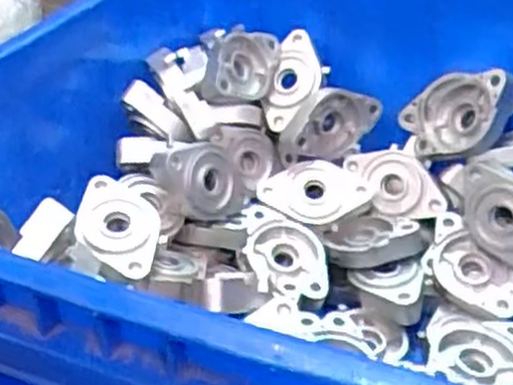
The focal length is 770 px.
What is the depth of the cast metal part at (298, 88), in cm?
73.6
